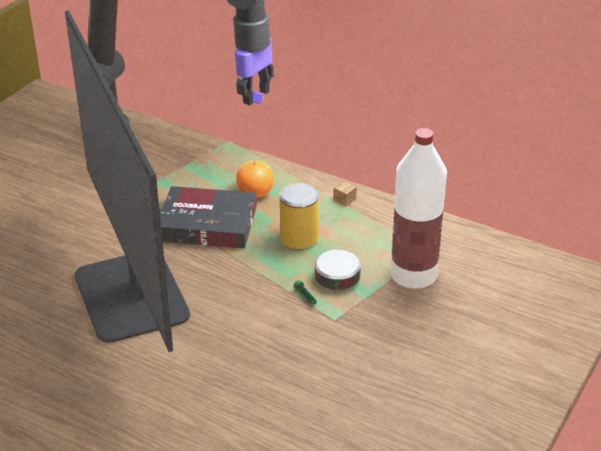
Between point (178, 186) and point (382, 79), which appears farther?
point (382, 79)

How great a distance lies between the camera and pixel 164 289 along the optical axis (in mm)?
1725

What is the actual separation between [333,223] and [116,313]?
48.2cm

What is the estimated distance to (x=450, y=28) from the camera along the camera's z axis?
469.7 cm

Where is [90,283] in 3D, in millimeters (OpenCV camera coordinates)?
(-387, 107, 2086)

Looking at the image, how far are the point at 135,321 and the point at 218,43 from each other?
275.4 centimetres

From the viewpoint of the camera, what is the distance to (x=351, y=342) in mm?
1972

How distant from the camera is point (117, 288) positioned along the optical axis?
2.07 m

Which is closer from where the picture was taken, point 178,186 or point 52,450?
point 52,450

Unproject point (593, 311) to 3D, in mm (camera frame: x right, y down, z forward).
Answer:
(528, 155, 2034)

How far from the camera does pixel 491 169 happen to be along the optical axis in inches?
152.56

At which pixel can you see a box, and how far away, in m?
[208, 216], 2.201 m

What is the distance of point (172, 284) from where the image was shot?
2.08 meters

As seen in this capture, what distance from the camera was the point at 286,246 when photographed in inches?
85.75

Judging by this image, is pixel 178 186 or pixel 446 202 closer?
pixel 178 186

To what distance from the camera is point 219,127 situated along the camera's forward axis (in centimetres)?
409.6

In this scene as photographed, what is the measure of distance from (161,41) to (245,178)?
2479 millimetres

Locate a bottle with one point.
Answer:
(418, 214)

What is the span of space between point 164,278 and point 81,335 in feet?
1.14
